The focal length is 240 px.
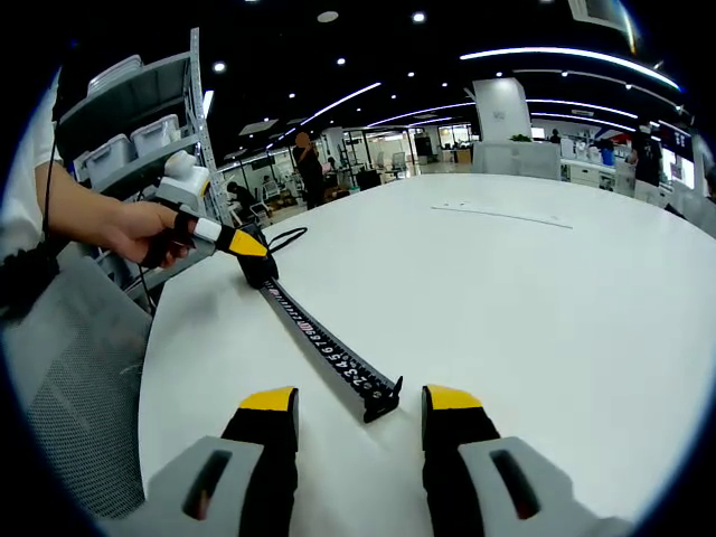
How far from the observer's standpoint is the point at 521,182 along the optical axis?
0.617m

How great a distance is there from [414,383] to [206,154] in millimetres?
1171

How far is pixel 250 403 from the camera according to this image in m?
0.082

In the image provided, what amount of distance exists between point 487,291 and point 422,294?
0.061 m

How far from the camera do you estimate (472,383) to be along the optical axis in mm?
121

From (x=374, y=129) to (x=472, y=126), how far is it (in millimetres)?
2488

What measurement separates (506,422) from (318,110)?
6084 mm

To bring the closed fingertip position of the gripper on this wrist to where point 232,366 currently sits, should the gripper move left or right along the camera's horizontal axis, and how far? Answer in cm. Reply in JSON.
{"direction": "left", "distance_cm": 11.7}

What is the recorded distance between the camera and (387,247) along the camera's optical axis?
0.329m

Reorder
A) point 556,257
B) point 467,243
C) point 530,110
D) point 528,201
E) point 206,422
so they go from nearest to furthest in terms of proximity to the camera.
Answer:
point 206,422 → point 556,257 → point 467,243 → point 528,201 → point 530,110

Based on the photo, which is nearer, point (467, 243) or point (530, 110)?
point (467, 243)

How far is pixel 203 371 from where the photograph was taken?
17.0 centimetres

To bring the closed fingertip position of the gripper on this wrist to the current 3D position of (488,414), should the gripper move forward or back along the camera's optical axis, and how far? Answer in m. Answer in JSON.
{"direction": "back", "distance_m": 0.026}

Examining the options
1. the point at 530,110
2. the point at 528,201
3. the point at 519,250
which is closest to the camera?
the point at 519,250

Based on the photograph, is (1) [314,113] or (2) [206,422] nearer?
(2) [206,422]

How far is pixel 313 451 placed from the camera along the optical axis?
0.102 meters

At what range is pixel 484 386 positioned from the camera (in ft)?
0.380

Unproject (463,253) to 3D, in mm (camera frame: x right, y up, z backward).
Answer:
(123, 28, -267)

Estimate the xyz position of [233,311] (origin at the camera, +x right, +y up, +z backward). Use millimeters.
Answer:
(-159, -43, -260)

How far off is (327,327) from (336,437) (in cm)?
10.4

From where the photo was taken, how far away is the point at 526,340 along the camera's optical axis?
13.4 cm

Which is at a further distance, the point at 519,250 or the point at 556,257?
the point at 519,250

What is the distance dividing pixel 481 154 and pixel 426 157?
15.852 ft

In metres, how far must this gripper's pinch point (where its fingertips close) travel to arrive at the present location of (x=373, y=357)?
0.035

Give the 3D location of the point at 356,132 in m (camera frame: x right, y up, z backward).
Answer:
(-0.140, 3.632, -5.188)

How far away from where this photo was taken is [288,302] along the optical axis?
24.0 centimetres

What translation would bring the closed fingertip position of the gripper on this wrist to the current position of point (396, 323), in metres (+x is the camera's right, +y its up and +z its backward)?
(0.024, 0.024, -0.062)
